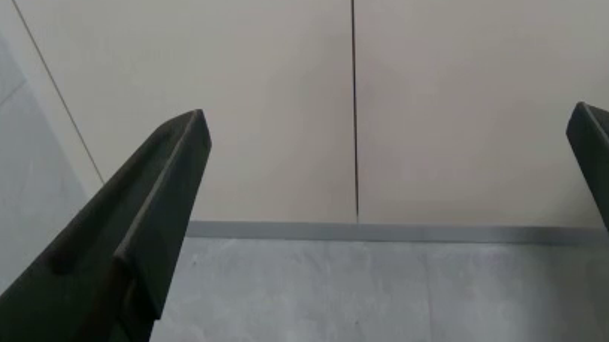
### Distance, the cabinet doors at (506, 50) to the spot at pixel (394, 39)? I need it in meters. Tell me briefly.
It comes to 0.141 metres.

### Is the cabinet doors at (506, 50) at a shallower depth than the spot at pixel (335, 214)? True or false?
true

### depth from camera for the spot at pixel (305, 272)
I need it in meters. Tell me briefly.
I'd say 0.921 metres.

### Of the spot at pixel (444, 323) and the spot at pixel (394, 39), which lies nearer to the camera? Tell me briefly.
The spot at pixel (394, 39) is closest.

### Based on this photo, what's the distance between the spot at pixel (542, 124) and the spot at pixel (433, 285)? I need it in meters. Tell me briefly.
About 0.366 metres apart.

### Taking the spot at pixel (542, 124) as the closer one, how much farther is the spot at pixel (433, 285)? I need it in meters. Tell me briefly.
It's 0.222 metres deeper.

### Please report the distance between the lens and the spot at pixel (15, 17). I need it in meters. Tell me briefly.
It's 0.628 metres away.

